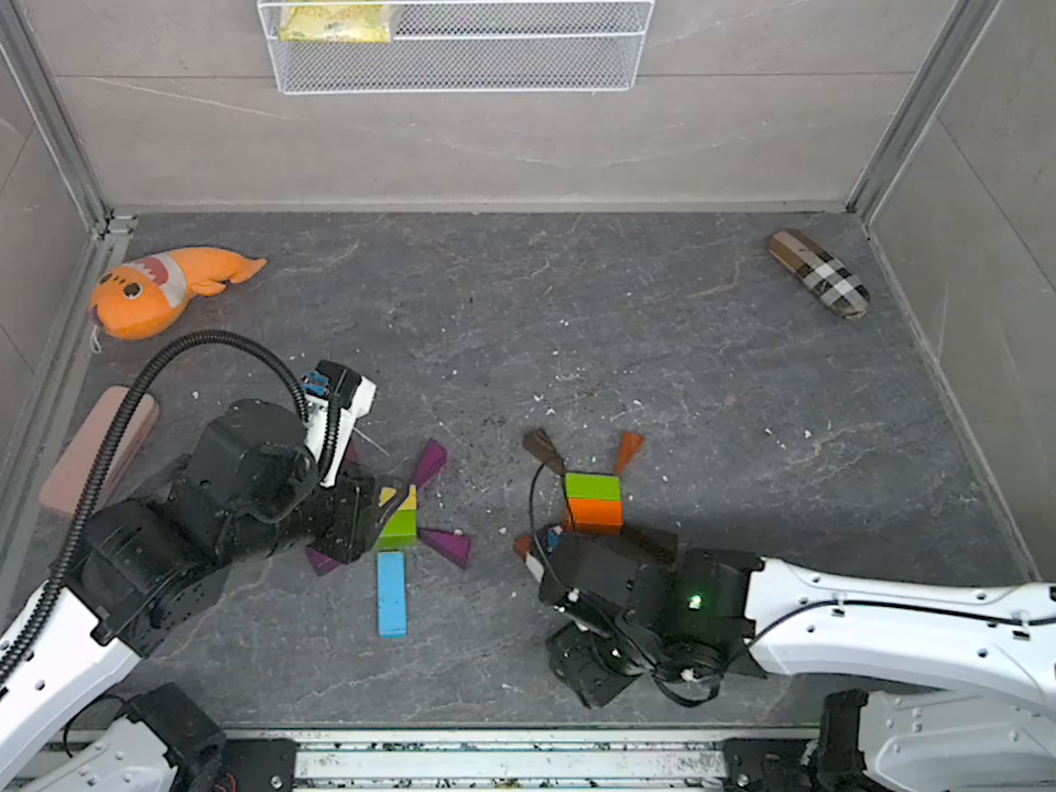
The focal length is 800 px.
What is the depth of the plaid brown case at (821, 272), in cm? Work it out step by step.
Physical size ≈ 16.6 cm
Endpoints: (775, 231), (867, 314)
Apparent size = √((867 - 775)² + (314 - 231)²) = 124 px
Distance from the camera = focal length × physical size / apparent size = 800 × 16.6 / 124 = 107.1 cm
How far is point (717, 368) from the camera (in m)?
1.05
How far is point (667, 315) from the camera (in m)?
1.11
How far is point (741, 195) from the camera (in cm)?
124.2
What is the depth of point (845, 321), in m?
1.09
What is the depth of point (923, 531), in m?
0.91
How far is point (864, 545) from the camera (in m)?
0.90
